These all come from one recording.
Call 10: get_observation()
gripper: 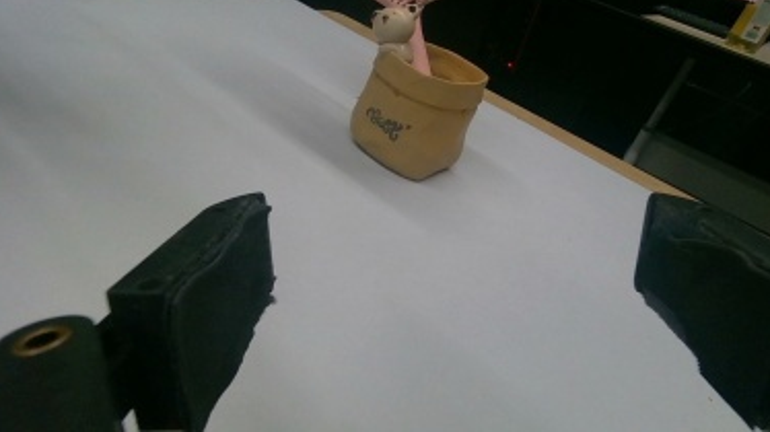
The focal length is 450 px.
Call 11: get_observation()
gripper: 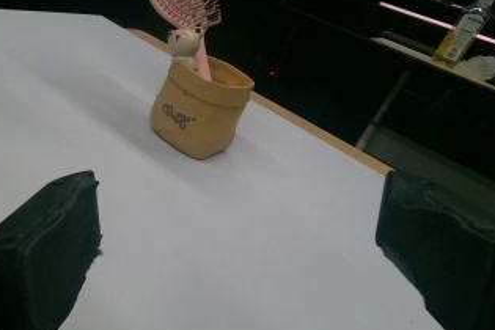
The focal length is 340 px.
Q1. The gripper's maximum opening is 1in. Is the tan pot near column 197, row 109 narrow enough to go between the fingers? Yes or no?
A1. no

